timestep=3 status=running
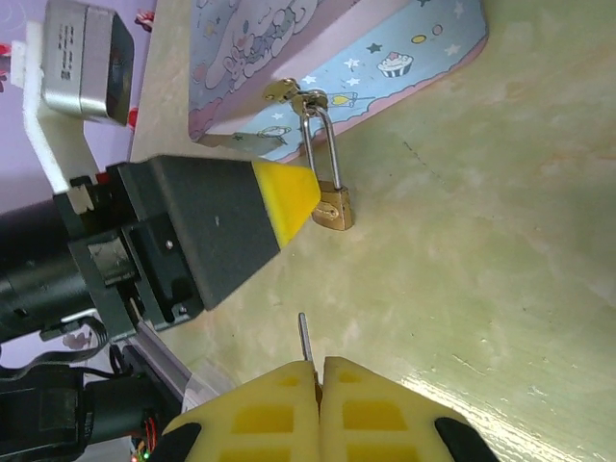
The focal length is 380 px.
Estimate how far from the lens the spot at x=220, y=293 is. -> 0.138 m
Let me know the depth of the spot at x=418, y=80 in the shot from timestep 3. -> 0.199 m
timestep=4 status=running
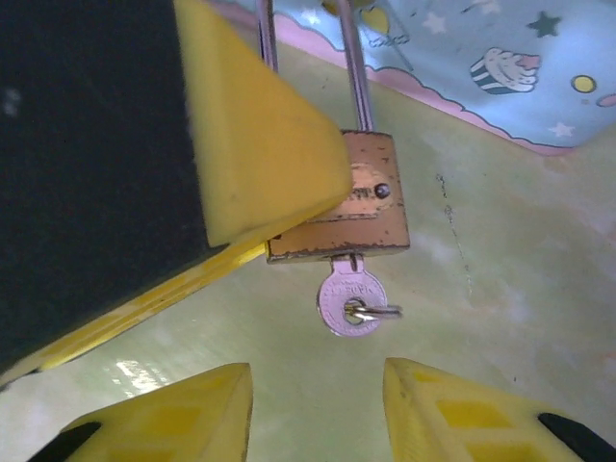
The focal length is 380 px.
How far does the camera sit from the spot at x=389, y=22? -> 0.104 m
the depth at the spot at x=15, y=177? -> 0.036 m
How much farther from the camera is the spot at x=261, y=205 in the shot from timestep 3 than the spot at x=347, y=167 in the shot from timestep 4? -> 0.067 m
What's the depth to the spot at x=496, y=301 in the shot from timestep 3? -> 0.165 m
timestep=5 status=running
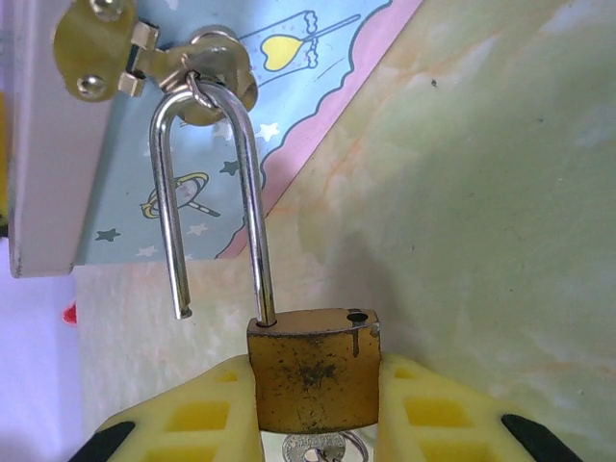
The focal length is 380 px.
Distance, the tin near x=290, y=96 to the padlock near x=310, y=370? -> 0.066 m
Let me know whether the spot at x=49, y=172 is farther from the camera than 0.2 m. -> no
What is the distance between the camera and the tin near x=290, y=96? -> 0.096 m
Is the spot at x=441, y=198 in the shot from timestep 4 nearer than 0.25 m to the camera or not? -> yes
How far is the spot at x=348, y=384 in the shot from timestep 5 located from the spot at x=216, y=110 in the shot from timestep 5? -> 0.064 m
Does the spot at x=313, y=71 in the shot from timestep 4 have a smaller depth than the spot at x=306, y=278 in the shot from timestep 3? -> yes
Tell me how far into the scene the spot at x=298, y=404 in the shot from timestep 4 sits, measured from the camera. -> 0.115 m
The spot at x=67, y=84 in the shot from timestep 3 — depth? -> 0.142 m
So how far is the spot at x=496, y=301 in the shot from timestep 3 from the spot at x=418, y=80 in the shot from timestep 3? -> 0.120 m
